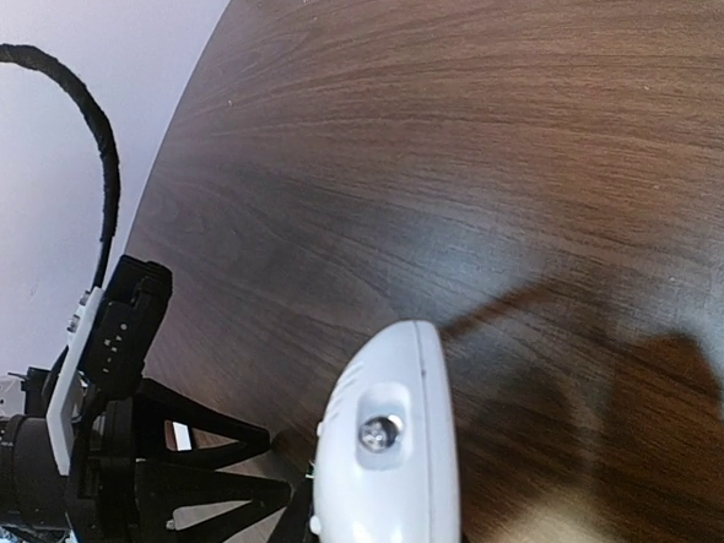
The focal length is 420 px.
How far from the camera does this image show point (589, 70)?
13.9 cm

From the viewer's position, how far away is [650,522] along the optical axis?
89 millimetres

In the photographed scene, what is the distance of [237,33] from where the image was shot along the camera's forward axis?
1.622 ft

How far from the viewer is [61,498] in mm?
129

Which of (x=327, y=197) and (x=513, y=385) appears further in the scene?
(x=327, y=197)

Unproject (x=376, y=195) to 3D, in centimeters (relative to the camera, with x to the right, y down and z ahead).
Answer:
(0.7, -3.9, 21.2)

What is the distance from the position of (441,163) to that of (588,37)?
9.1 cm

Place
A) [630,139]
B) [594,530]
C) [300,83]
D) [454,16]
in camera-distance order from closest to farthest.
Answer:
1. [594,530]
2. [630,139]
3. [454,16]
4. [300,83]

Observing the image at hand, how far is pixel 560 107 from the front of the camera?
5.80 inches

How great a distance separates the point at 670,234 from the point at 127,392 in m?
0.201

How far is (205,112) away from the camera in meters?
0.478

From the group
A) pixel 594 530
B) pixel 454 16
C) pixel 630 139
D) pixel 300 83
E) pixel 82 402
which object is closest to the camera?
pixel 594 530

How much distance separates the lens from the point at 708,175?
0.332 ft

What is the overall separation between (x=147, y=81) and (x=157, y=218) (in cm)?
29.8

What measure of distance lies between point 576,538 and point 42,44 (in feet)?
2.813

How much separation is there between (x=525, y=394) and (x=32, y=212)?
74.8 centimetres

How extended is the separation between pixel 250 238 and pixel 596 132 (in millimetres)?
236

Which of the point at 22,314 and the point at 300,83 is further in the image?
the point at 22,314

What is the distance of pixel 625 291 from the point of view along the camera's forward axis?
117 millimetres

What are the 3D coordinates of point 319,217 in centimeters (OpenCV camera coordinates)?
(-2.5, -3.2, 24.2)

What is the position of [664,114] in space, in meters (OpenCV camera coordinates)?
(0.109, -0.057, 0.115)

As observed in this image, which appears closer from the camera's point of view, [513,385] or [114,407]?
[513,385]

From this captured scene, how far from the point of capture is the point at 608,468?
0.346ft
